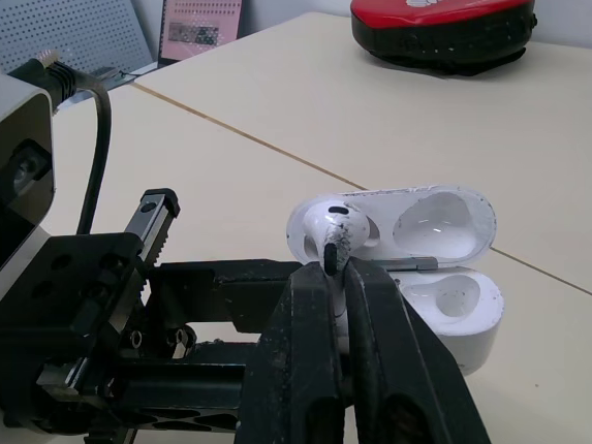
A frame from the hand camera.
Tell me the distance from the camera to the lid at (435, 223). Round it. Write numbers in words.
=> Eleven centimetres
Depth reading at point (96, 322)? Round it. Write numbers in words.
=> Ten centimetres
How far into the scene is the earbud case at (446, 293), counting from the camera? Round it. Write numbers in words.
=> Ten centimetres
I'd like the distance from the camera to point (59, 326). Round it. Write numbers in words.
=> Ten centimetres
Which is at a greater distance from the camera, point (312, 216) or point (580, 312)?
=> Point (580, 312)
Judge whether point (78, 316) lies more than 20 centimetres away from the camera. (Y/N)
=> N
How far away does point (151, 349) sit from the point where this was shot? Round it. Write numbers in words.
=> Thirteen centimetres
